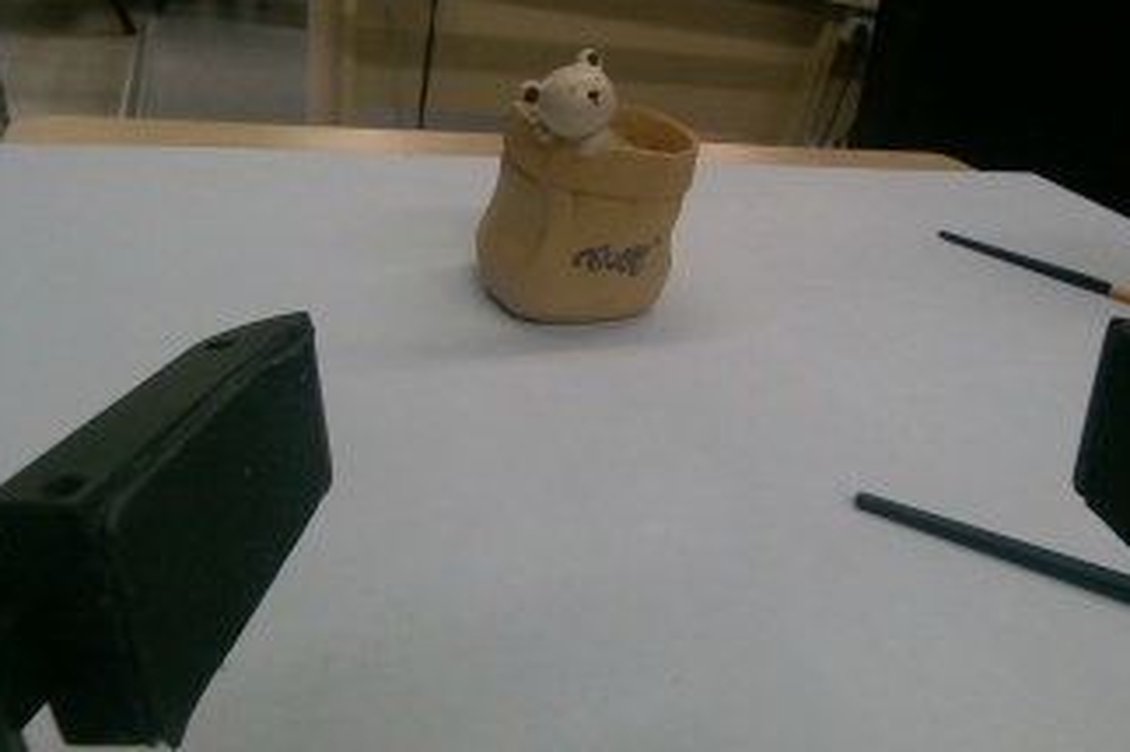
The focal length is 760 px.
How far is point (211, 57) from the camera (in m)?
2.772
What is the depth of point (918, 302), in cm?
41.2
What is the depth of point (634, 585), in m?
0.207
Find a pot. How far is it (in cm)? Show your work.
Location: (585, 215)
Edge pixels: (553, 323), (615, 97)
Size in the image = sqrt((615 - 553)^2 + (323 - 97)^2) = 234 px
Real size ≈ 9.2 cm
Depth = focal length * real size / size in the image = 760 * 9.2 / 234 = 29.9 cm
